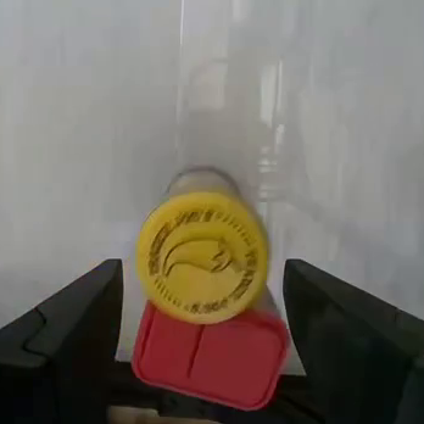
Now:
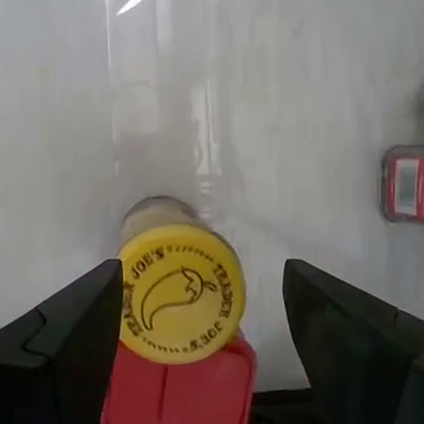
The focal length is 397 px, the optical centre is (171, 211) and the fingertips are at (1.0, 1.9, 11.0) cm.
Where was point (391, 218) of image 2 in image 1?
out of view
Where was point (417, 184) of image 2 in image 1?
out of view
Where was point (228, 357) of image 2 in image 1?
[258, 331]
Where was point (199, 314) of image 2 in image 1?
[222, 283]
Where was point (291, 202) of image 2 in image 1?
[349, 194]
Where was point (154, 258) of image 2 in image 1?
[190, 223]
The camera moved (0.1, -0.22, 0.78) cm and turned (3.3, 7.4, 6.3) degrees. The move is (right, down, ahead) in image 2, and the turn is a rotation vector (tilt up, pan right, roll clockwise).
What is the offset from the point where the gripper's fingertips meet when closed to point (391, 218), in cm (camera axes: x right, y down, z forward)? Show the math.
Match in image 1: out of view, so can't triangulate
Estimated depth ≈ 23.8 cm
Right of the camera = (x - centre x) * depth / focal length = (391 - 171) * 23.8 / 397 = 13.2 cm
Down from the camera = (y - centre y) * depth / focal length = (218 - 211) * 23.8 / 397 = 0.4 cm
Offset = (right, down, depth) - fingertips = (13.2, 0.4, 23.8) - (1.0, 1.9, 11.0) = (12.2, -1.5, 12.8) cm
Between the fingers? no
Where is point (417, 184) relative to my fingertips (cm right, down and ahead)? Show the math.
Match in image 1: out of view, so can't triangulate
Estimated depth ≈ 20.8 cm
Right of the camera = (x - centre x) * depth / focal length = (417 - 171) * 20.8 / 397 = 12.9 cm
Down from the camera = (y - centre y) * depth / focal length = (184 - 211) * 20.8 / 397 = -1.4 cm
Offset = (right, down, depth) - fingertips = (12.9, -1.4, 20.8) - (1.0, 1.9, 11.0) = (11.9, -3.3, 9.8) cm
Between the fingers? no
